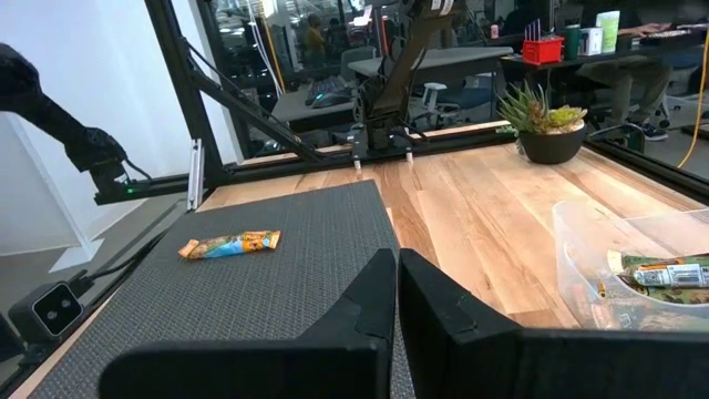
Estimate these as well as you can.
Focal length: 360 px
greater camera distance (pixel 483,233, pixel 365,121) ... pixel 365,121
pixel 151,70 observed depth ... 335.7 centimetres
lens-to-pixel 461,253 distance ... 41.3 centimetres
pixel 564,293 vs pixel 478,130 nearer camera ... pixel 564,293
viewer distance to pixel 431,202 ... 55.0 centimetres
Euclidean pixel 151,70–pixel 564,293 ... 396.6 centimetres
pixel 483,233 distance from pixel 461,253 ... 5.3 centimetres
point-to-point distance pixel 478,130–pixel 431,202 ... 34.0 centimetres
